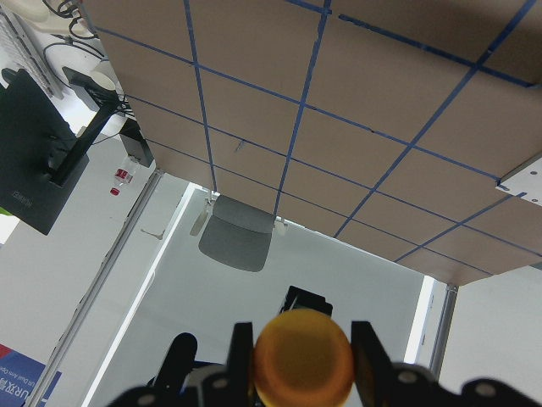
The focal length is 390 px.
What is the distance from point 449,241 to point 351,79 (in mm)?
663

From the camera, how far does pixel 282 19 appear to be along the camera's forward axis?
641 millimetres

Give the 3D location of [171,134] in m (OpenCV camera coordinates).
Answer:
(-0.305, -0.208, 1.187)

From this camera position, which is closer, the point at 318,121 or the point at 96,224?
the point at 318,121

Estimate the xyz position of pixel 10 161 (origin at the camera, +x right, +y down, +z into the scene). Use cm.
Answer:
(-69.8, -11.2, 104.5)

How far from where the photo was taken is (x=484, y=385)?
0.341 feet

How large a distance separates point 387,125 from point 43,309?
239.3 centimetres

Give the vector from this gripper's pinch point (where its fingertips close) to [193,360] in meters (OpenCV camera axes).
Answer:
(-0.078, 0.073, 0.167)

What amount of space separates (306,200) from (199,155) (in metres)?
0.367

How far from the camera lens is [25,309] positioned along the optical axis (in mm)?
2358

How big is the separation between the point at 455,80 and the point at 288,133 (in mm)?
408

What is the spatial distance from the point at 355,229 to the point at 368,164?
17.00 inches

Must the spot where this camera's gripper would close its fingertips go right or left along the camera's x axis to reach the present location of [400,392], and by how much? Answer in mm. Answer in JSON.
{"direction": "right", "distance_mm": 22}

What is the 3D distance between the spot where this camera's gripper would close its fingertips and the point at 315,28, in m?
0.582

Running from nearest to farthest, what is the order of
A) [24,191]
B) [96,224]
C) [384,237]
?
[24,191] → [384,237] → [96,224]

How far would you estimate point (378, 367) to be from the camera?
4.75 inches

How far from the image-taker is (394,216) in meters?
1.130

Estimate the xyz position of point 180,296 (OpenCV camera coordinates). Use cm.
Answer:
(-49.3, 49.7, 211.2)

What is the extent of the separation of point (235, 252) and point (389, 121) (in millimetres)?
1476

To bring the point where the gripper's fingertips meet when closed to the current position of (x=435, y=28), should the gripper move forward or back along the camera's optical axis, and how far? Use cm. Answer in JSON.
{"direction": "forward", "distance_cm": 39.2}

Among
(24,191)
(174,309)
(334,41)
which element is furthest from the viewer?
(174,309)

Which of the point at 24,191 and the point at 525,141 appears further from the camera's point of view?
the point at 24,191

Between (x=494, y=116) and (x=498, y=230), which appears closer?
(x=494, y=116)

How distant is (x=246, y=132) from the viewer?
1012mm

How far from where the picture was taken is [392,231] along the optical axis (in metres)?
1.226

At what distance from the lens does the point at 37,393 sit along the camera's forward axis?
4.181ft

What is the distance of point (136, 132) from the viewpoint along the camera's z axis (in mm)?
1363
